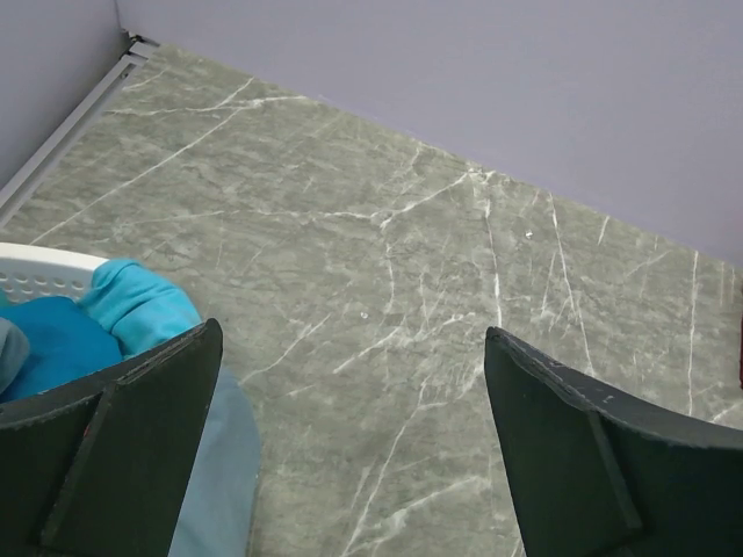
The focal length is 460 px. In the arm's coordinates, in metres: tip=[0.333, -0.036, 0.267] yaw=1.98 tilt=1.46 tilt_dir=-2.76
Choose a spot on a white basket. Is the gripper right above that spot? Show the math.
White basket: at (35, 272)
Going straight down, the gripper lands at: (262, 470)
Gap right in the picture ~ -0.174 m
Gap up in the picture ~ 0.098 m
Picture right, in the arm's axes = (cos(yaw), sin(yaw)) = (cos(1.98), sin(1.98)) = (-0.398, 0.917)
Picture up, in the arm's axes = (-sin(yaw), cos(yaw)) = (-0.917, -0.398)
Move = gap right * picture right + gap up * picture up = -0.174 * (-0.398, 0.917) + 0.098 * (-0.917, -0.398) = (-0.021, -0.199) m
Goal = tip + move = (0.333, -0.036) + (-0.021, -0.199) = (0.312, -0.235) m
Distance to move = sqrt((-0.021)**2 + (-0.199)**2) = 0.200 m
Lined up (within 0.02 m)? 0.200 >= 0.02, so no
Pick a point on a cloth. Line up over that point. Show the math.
Cloth: at (71, 347)
Going straight down, the gripper lands at: (262, 470)
Gap right in the picture ~ -0.130 m
Gap up in the picture ~ 0.044 m
Picture right, in the arm's axes = (cos(yaw), sin(yaw)) = (cos(1.98), sin(1.98)) = (-0.398, 0.917)
Picture up, in the arm's axes = (-sin(yaw), cos(yaw)) = (-0.917, -0.398)
Move = gap right * picture right + gap up * picture up = -0.130 * (-0.398, 0.917) + 0.044 * (-0.917, -0.398) = (0.011, -0.137) m
Goal = tip + move = (0.333, -0.036) + (0.011, -0.137) = (0.344, -0.173) m
Distance to move = sqrt(0.011**2 + (-0.137)**2) = 0.137 m
Lined up to begin with (within 0.02 m)? 0.137 >= 0.02, so no
